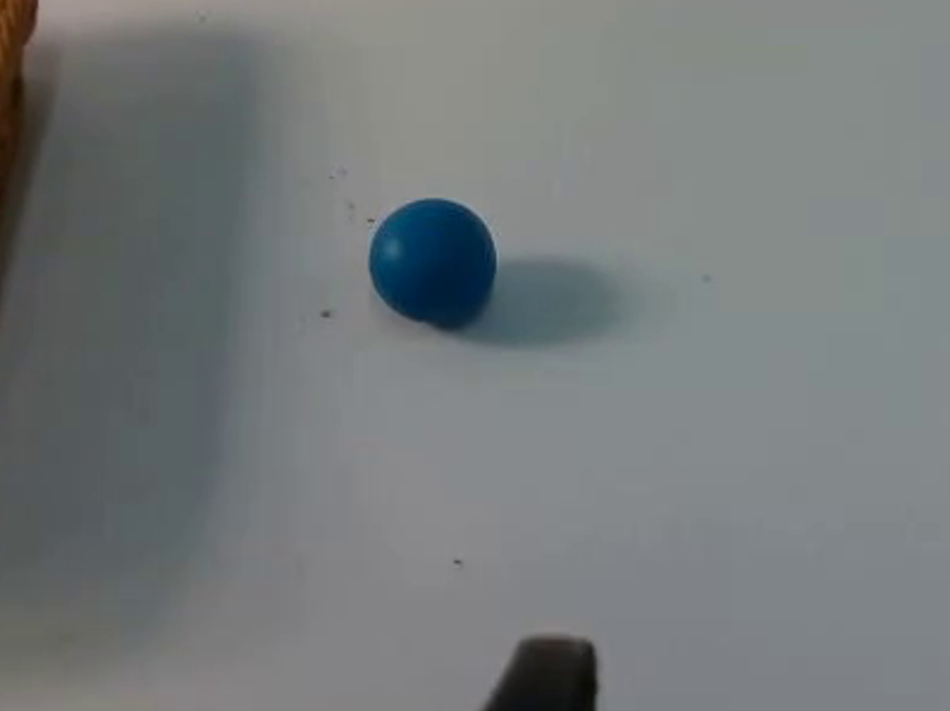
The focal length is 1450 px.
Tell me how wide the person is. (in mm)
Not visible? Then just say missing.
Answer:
missing
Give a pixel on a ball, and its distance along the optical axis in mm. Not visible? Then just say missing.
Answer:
<435, 261>, 457 millimetres
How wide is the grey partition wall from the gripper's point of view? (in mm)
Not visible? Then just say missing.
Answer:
missing
